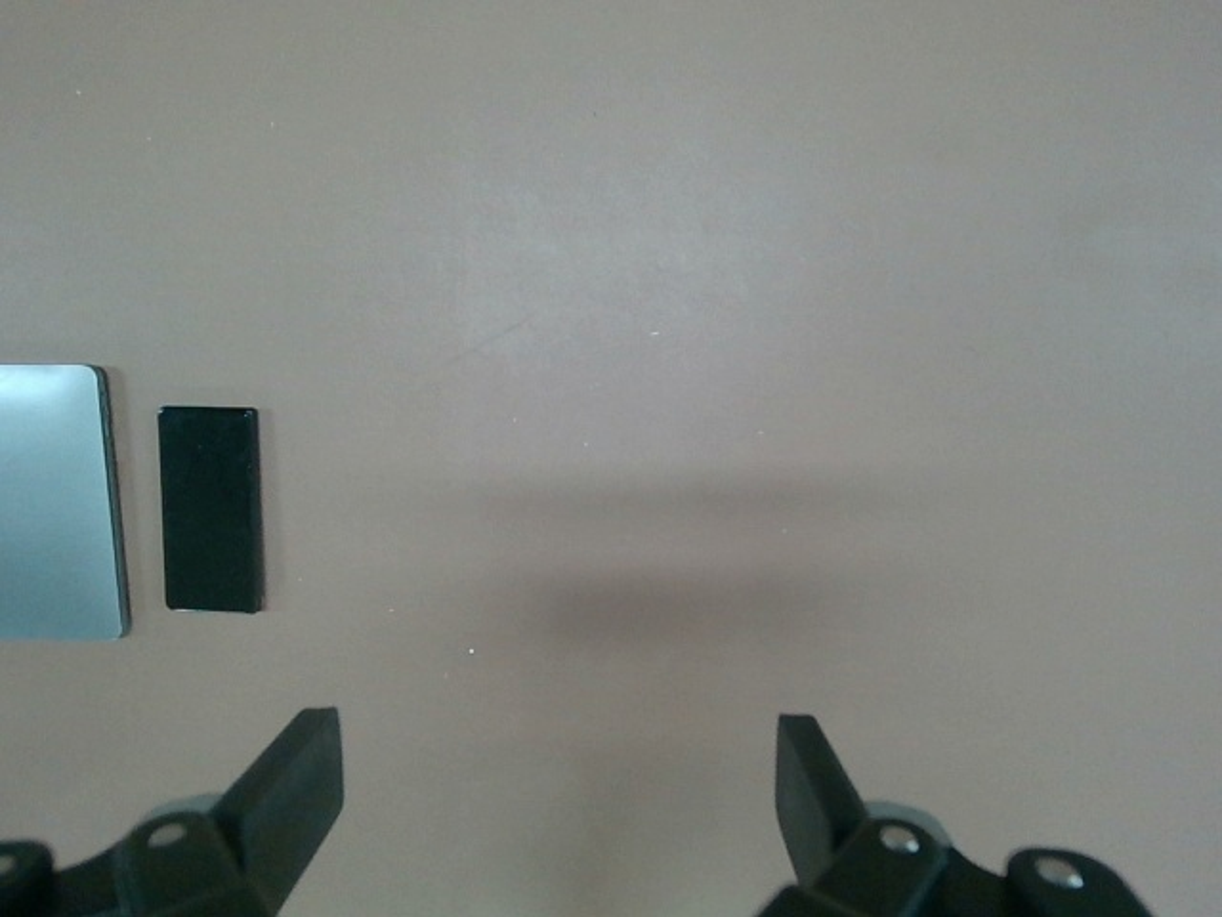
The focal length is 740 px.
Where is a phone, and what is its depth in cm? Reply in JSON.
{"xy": [210, 444], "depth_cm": 54.4}
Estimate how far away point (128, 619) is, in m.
0.571
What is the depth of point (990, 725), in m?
0.564
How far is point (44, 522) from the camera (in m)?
0.554
